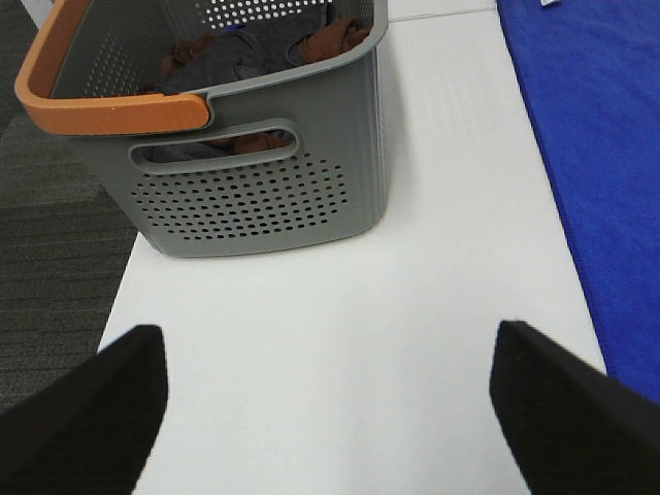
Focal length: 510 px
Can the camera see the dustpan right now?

No

